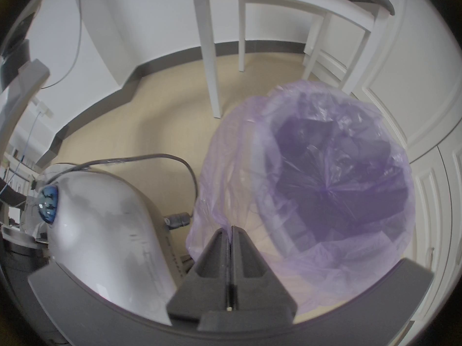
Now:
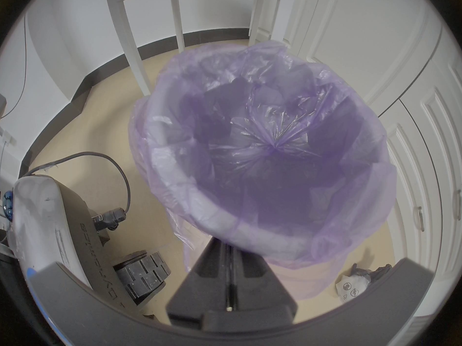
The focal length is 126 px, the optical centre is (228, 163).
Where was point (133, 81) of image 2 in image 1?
[189, 80]
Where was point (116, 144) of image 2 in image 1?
[173, 141]
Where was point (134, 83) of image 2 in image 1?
[191, 82]
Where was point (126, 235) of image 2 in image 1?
[175, 235]
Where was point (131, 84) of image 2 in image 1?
[187, 82]
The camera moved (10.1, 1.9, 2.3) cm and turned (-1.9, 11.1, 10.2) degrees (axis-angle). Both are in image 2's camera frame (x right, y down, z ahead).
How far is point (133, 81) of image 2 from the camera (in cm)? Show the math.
In image 1: (189, 80)
Lens distortion: too large to triangulate
Depth by eye: about 47.3 cm
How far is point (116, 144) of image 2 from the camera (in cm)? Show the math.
In image 1: (173, 141)
Lens distortion: too large to triangulate
Depth by eye: about 33.1 cm
